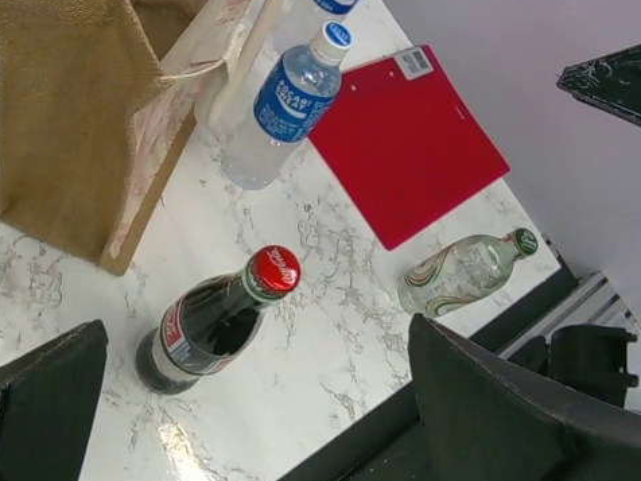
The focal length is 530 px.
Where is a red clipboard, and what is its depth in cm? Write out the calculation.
Position in the image: (401, 142)
Edge pixels: (354, 70), (449, 211)
Size in the image = √((449 − 354)² + (211 − 70)²) = 170 px
Real size ≈ 23.6 cm
Distance from the camera = focal length × real size / size in the image = 530 × 23.6 / 170 = 73.6 cm
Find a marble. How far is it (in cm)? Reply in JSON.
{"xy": [174, 462], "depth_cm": 45.5}
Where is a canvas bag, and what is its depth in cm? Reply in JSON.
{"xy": [113, 34], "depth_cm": 30.4}
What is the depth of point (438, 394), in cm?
12.3
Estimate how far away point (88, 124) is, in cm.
35.5
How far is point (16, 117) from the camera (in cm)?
34.9
